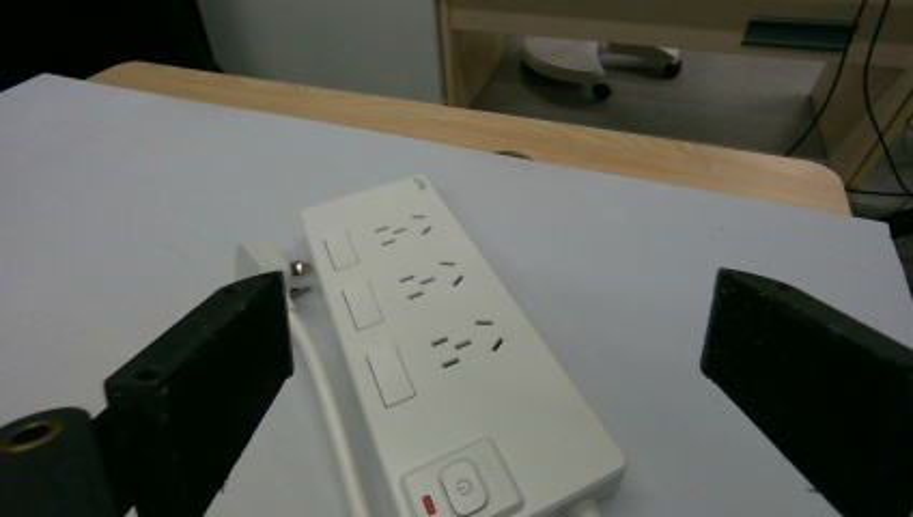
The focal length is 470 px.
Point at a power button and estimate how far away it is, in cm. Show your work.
Location: (461, 479)
Edges: (448, 495), (479, 480)
Span in pixels = √((479 − 448)² + (495 − 480)²) = 34 px
True span ≈ 1.2 cm
Depth = focal length × true span / span in pixels = 470 × 1.2 / 34 = 16.6 cm
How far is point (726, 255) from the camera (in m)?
0.275
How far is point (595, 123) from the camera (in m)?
1.538
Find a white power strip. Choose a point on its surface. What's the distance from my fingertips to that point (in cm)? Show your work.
Where the fingertips would meet: at (492, 285), depth ≈ 11.2 cm
White power strip: at (496, 446), depth ≈ 17.9 cm
Ahead = object depth − fingertip depth = 17.9 − 11.2 = 6.7 cm
Right of the fingertips ≈ 0.7 cm
Down from the fingertips ≈ 6.6 cm
Distance = √(ahead² + right² + down²) = √(6.7² + 0.7² + 6.6²) = 9.4 cm
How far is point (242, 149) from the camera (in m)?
0.394
